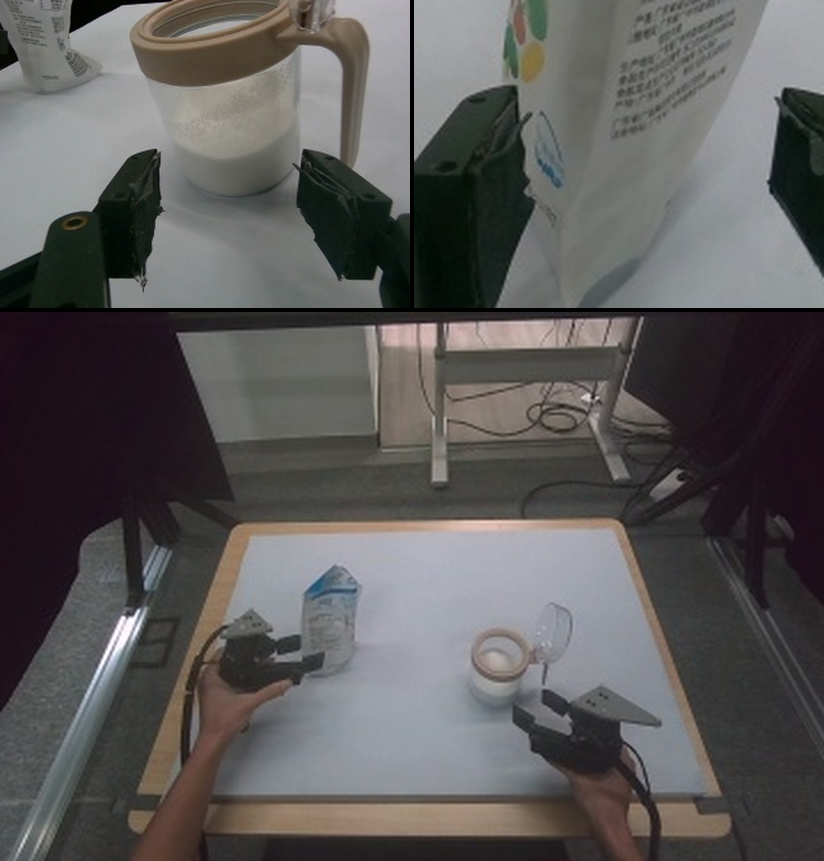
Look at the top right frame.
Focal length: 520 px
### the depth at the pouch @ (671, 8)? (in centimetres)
10.2 cm

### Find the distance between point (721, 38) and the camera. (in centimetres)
12.8 cm

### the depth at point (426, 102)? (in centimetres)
17.3 cm

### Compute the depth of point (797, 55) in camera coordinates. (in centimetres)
22.7 cm

